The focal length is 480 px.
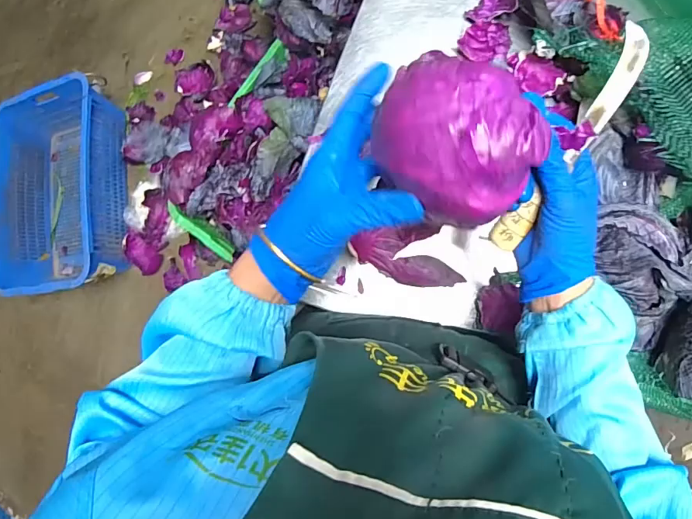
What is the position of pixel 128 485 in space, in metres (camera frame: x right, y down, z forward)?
(-0.091, 0.091, 0.164)

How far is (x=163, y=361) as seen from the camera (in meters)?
0.344

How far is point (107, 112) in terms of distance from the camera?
126.2 centimetres

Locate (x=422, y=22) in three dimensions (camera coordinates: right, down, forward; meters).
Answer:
(0.092, -0.306, 0.553)

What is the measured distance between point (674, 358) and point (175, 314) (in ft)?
1.707

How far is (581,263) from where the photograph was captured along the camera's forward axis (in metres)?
0.311

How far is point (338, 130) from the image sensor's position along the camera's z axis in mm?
333

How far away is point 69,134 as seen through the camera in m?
1.448

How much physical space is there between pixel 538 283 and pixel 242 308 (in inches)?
8.45

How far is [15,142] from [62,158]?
26.5 cm

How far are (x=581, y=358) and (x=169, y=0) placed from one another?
5.342ft

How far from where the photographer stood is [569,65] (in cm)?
51.1

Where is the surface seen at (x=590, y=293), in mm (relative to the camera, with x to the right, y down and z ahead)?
(178, 25, 315)

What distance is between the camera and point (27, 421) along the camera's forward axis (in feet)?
5.068

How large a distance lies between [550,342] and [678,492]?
6.49 inches

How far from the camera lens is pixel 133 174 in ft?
4.706

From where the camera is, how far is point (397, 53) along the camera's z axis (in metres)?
0.556

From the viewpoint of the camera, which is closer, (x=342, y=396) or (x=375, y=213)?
(x=342, y=396)

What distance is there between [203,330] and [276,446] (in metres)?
0.138
